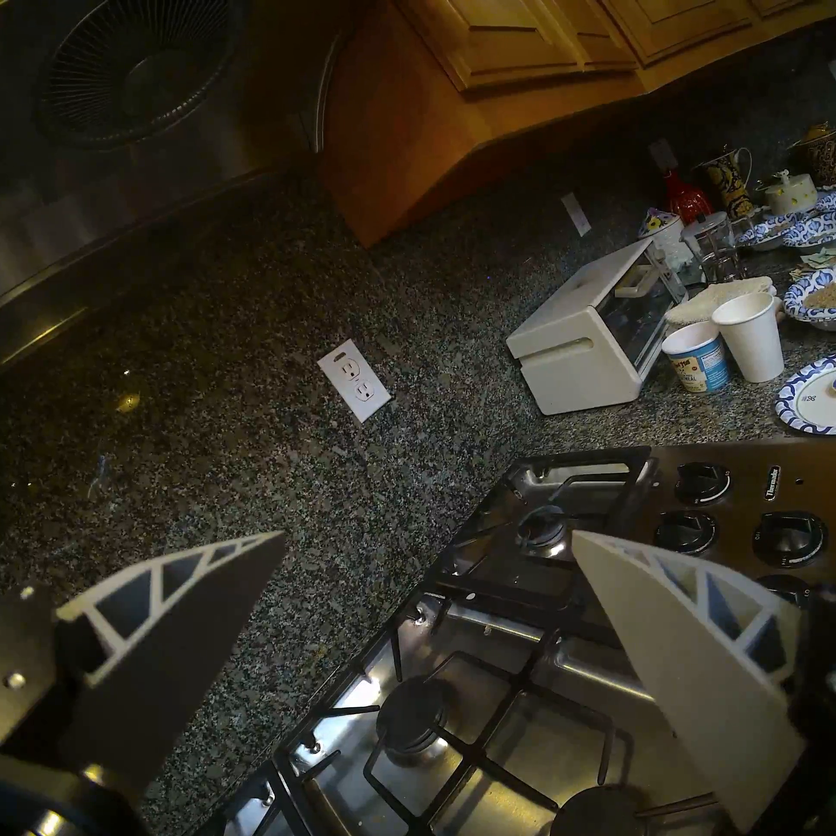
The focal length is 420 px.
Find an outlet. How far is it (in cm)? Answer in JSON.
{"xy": [344, 364], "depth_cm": 63.2}
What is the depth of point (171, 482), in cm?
48.2
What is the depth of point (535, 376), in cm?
81.3
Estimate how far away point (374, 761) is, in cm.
38.4
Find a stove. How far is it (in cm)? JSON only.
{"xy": [494, 724], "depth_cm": 35.4}
